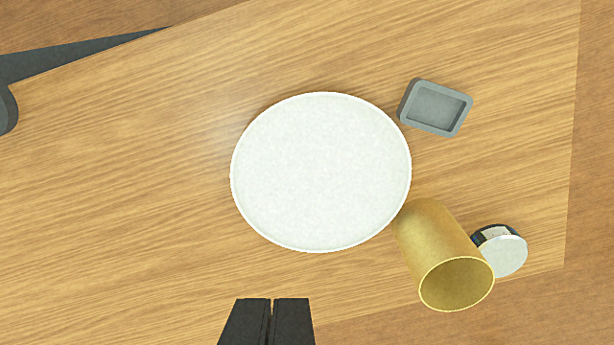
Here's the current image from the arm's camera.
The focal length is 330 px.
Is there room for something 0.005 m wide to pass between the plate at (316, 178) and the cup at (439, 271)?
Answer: Yep.
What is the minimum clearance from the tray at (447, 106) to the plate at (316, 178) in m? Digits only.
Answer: 0.007
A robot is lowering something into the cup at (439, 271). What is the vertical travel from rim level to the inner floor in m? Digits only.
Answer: 0.123
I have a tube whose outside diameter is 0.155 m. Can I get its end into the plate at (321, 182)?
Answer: Yep.
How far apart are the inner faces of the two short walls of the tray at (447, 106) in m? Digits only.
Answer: 0.065
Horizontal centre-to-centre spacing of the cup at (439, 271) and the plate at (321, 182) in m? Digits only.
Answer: 0.174
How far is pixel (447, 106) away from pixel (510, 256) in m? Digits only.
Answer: 0.257
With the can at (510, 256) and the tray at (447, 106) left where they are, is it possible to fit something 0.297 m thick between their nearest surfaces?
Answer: Nope.
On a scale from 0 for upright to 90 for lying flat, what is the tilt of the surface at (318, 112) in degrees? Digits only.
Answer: 90
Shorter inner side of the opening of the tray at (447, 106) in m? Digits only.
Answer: 0.041
